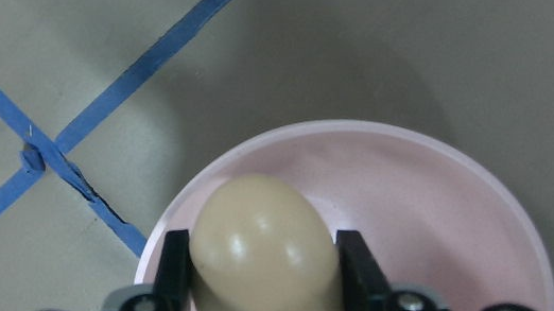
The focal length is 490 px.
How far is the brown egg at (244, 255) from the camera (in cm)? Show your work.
Physical span ~ 4.3 cm
Edges: (191, 255), (336, 255)
Apparent span = 336 - 191 = 145 px
Depth = focal length * physical span / apparent span = 490 * 4.3 / 145 = 14.5 cm
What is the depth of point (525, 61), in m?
0.23
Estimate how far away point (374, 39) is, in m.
0.23
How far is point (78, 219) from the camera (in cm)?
24.3
